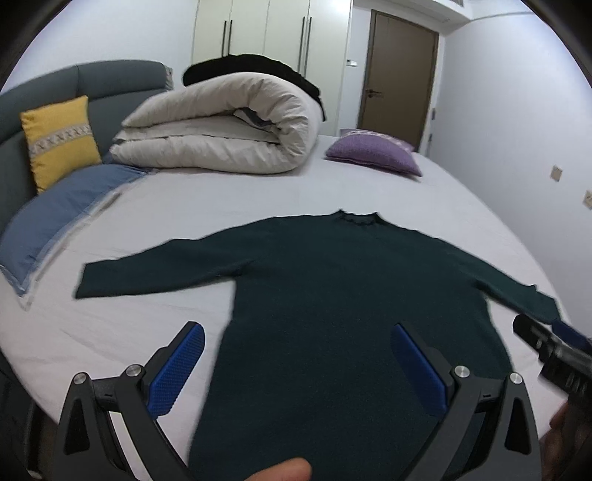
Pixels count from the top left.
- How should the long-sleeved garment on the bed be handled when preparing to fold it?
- Smooth it flat, then fold the sleeves inward
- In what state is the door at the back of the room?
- Shut
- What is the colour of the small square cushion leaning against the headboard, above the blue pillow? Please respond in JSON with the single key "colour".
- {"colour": "yellow"}
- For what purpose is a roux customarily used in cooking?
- Thickening sauces and soups
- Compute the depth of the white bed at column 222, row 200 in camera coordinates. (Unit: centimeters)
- Estimated at 54.5 centimeters.
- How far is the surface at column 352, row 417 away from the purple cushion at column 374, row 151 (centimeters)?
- Straight line: 89.3 centimeters.
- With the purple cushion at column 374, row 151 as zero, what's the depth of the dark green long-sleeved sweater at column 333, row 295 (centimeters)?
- Something like -48.8 centimeters.
